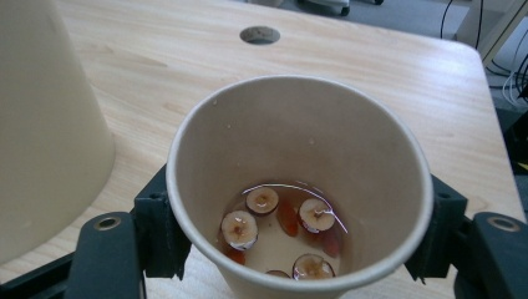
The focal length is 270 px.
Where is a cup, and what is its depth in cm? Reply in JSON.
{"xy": [295, 127], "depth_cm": 11.3}
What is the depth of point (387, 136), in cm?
8.5
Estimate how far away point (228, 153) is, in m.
0.110
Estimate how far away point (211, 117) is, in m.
0.090
